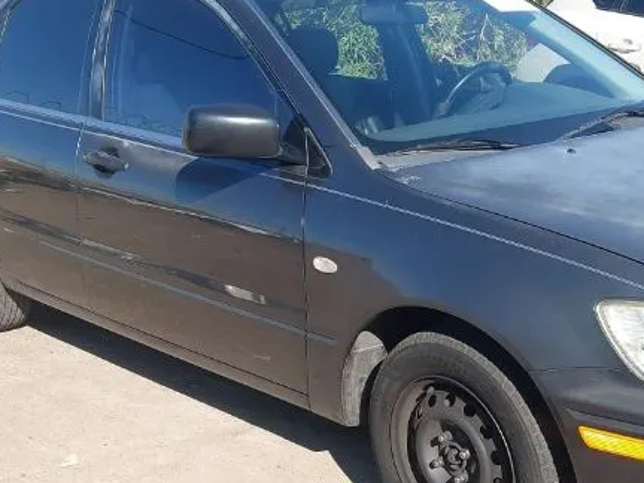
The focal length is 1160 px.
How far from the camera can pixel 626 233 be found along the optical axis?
3.01 m

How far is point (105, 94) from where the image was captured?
4.56m

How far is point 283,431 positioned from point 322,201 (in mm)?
1304

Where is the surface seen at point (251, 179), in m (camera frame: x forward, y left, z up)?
(3.83, 0.23, 0.20)

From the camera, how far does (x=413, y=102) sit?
12.8 feet

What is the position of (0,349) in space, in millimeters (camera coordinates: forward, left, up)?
(5676, 1520, -519)

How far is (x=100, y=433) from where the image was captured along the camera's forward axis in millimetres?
4645

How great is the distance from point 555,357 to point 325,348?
3.10 ft

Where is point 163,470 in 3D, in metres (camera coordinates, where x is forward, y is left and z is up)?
(4.28, 0.58, -0.84)

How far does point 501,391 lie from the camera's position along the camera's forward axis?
3085mm

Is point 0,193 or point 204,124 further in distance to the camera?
point 0,193

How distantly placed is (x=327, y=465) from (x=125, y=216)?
1183mm

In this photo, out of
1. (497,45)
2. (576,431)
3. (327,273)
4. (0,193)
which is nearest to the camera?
(576,431)

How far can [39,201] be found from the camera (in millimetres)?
4938

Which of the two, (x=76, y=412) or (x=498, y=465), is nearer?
(x=498, y=465)

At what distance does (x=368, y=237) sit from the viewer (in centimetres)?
344

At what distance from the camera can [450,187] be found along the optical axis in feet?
11.1

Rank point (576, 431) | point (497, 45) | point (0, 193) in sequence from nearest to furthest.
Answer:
1. point (576, 431)
2. point (497, 45)
3. point (0, 193)

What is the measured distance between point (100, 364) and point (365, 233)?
7.72ft

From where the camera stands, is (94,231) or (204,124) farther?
(94,231)

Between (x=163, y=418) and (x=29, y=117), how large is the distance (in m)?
1.37

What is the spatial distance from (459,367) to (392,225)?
0.47 meters

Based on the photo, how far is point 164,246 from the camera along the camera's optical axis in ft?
13.8
